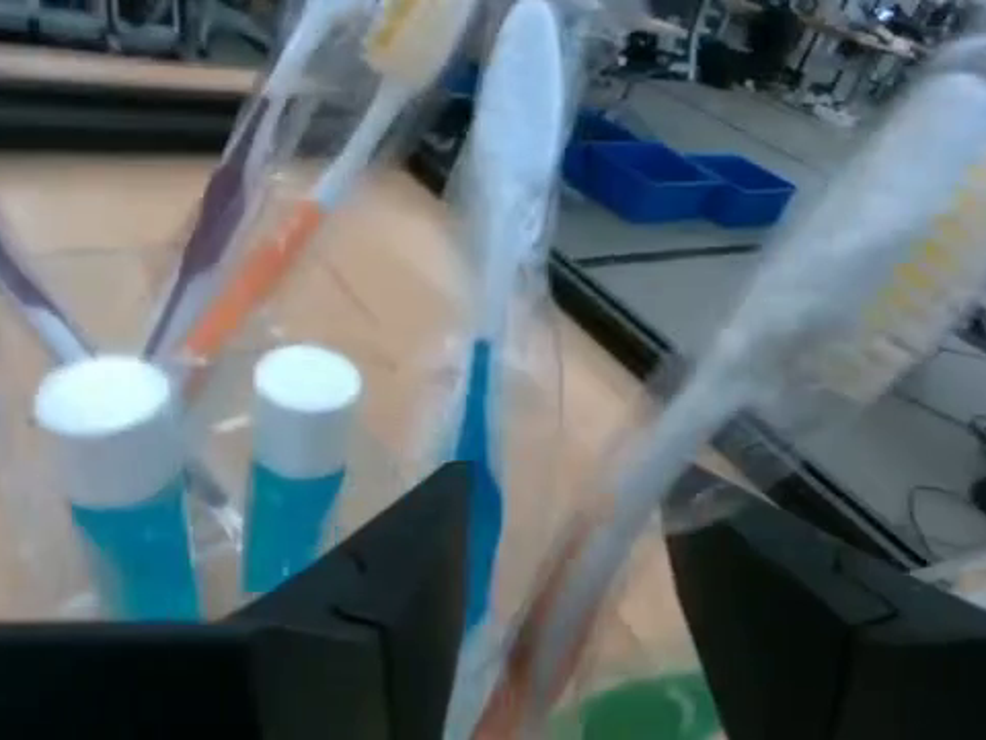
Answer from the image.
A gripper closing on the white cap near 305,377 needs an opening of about 21 millimeters.
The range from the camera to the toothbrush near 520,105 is 107 millimeters.
